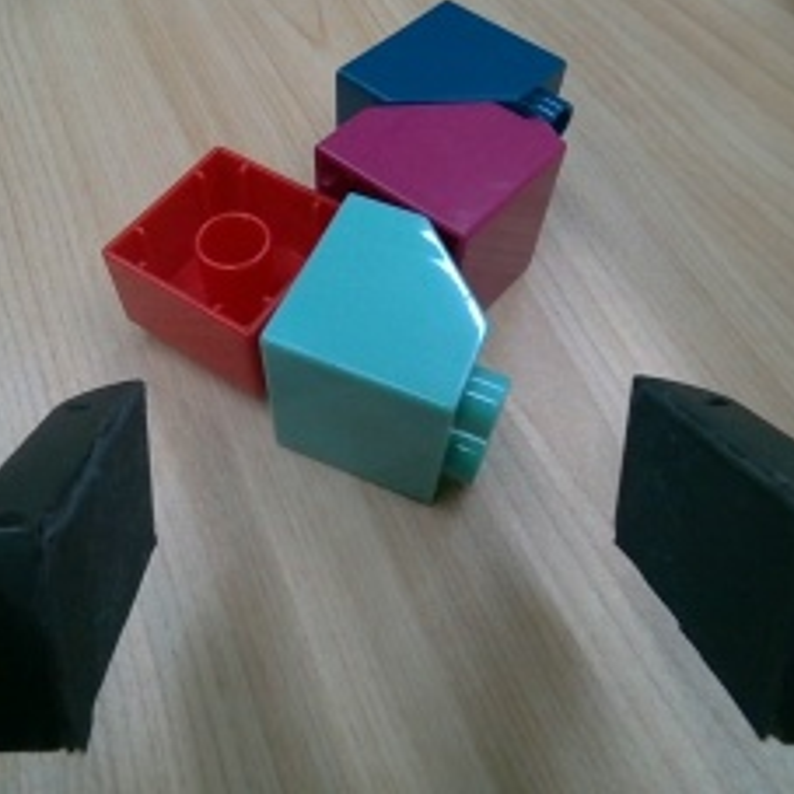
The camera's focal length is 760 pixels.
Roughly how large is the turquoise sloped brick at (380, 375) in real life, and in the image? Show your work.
True size ≈ 4.0 cm
Opposite edges: (343, 467), (437, 238)
Size in the image = √((437 - 343)² + (467 - 238)²) = 248 px
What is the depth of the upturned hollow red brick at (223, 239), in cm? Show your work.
True size ≈ 3.5 cm
Opposite edges: (172, 343), (262, 164)
Size in the image = √((262 - 172)² + (343 - 164)²) = 200 px
Distance = focal length × true size / size in the image = 760 × 3.5 / 200 = 13.3 cm
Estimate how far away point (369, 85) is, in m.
0.135
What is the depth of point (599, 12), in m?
0.196
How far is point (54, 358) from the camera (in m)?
0.142
